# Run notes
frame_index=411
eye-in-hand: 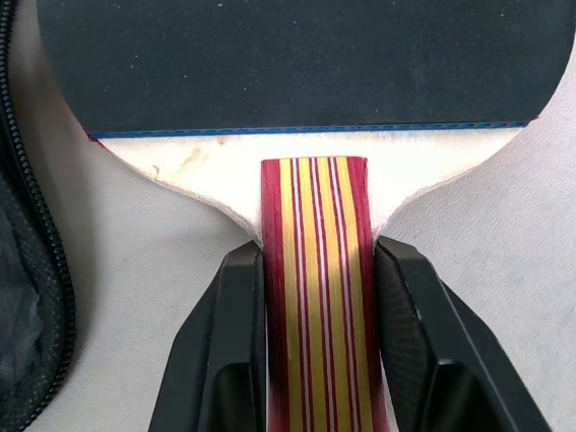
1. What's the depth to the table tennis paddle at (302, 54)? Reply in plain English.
Estimated at 10.0 cm.
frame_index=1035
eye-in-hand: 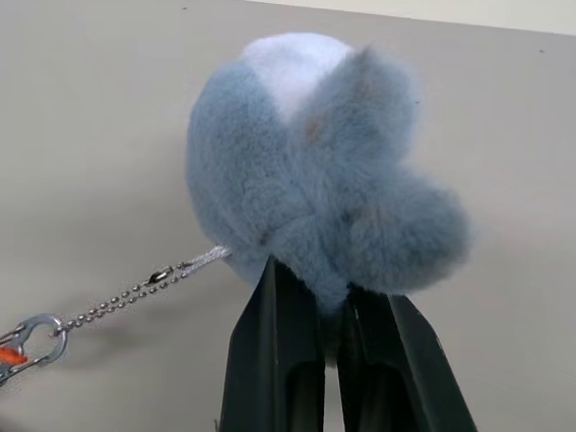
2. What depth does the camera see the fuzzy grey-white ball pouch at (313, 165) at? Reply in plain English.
Roughly 7.2 cm.
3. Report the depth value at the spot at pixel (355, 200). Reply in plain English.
It's 6.7 cm away.
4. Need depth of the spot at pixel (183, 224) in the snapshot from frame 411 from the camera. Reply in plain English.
Approximately 11.3 cm.
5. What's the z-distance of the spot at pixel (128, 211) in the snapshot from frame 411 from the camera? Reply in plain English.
It's about 11.2 cm away.
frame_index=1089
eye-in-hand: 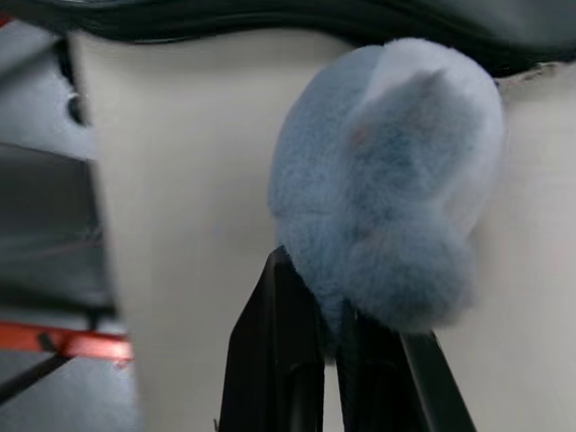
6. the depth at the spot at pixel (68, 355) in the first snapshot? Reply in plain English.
10.4 cm.
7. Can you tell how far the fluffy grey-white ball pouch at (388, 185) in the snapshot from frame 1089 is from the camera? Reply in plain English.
The camera is 6.2 cm from the fluffy grey-white ball pouch at (388, 185) in the snapshot from frame 1089.
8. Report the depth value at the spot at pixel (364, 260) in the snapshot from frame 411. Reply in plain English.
About 8.5 cm from the camera.
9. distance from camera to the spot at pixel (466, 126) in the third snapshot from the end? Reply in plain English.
10.4 cm or so.
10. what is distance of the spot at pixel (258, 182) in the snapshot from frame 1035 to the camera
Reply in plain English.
Close to 7.9 cm.
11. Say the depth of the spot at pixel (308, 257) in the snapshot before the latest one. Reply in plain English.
7.1 cm from the camera.
